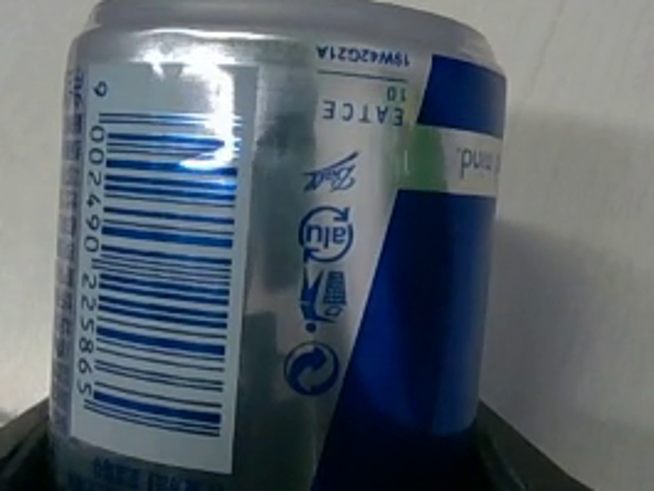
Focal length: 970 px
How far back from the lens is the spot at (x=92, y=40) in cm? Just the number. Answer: 10.4
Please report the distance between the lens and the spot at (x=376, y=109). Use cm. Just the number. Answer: 9.8
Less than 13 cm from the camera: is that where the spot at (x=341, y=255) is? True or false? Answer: True.
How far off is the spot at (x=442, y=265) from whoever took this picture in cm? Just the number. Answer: 10.4
